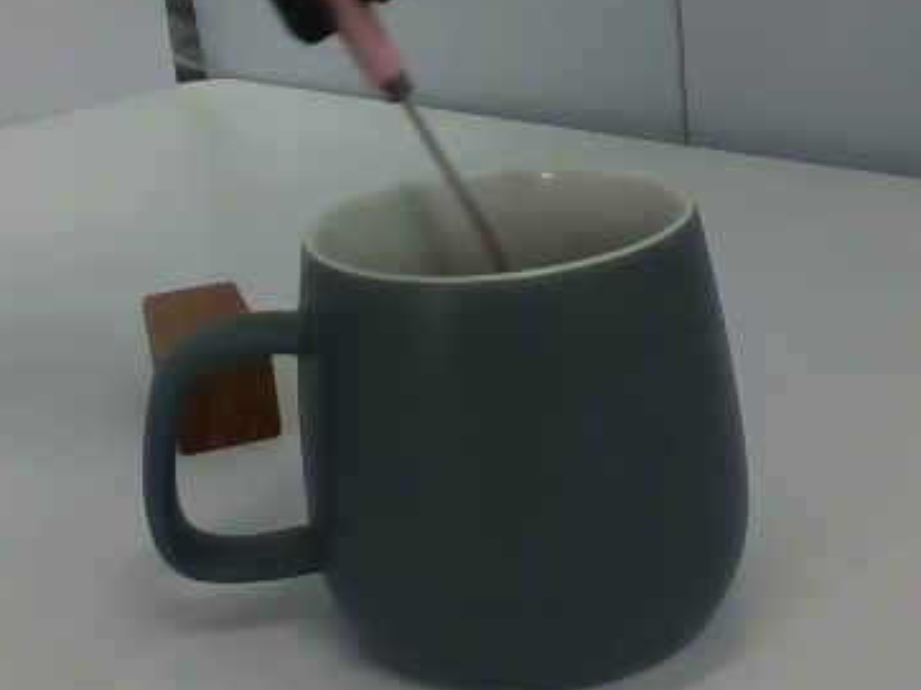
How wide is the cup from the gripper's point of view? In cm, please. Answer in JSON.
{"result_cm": 11.8}
